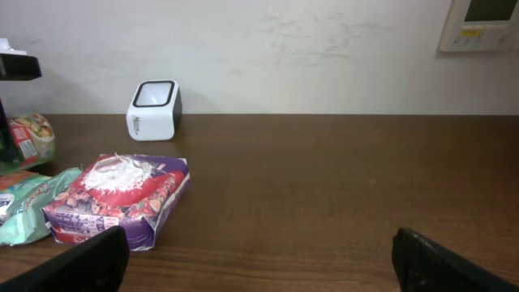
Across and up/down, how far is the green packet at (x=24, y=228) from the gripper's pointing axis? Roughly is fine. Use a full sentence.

Move the gripper 10 inches to the left and 5 inches down.

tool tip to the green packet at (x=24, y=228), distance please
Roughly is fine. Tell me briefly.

Looks like 12 inches.

